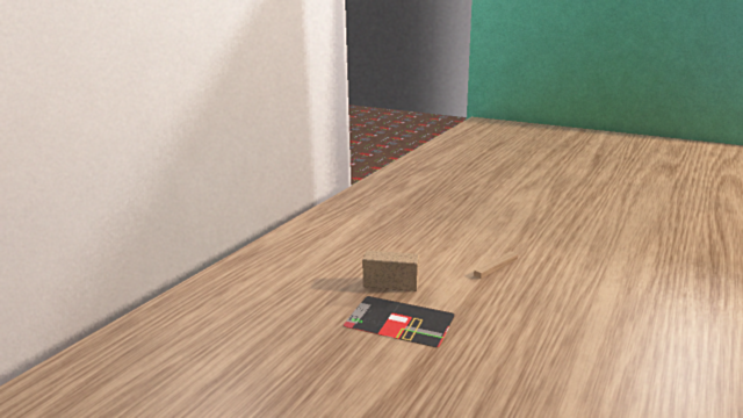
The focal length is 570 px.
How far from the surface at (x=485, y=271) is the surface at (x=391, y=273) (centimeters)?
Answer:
10
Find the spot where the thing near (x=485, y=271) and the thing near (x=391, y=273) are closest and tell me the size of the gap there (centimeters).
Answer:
6
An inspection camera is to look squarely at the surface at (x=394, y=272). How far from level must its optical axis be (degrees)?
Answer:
0
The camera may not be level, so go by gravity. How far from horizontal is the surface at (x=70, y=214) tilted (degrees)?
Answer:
90
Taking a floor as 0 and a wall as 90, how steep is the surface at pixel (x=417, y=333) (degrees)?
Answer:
0
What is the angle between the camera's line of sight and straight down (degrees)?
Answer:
68
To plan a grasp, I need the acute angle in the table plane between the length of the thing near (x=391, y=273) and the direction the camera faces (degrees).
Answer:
79
